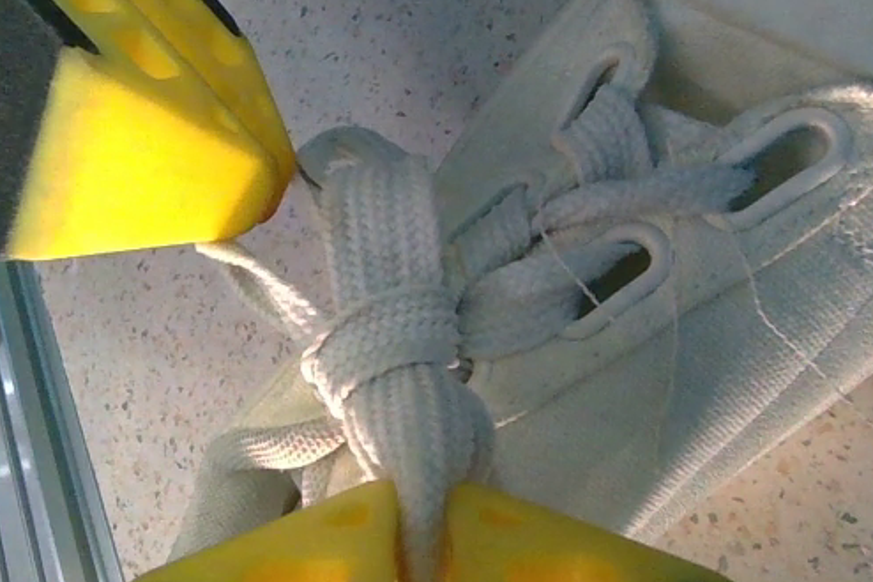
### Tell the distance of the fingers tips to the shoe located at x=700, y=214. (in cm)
6

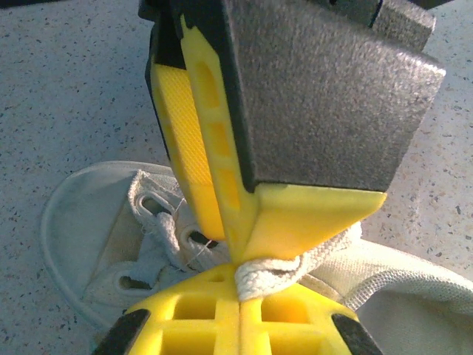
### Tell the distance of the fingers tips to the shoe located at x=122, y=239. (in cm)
7

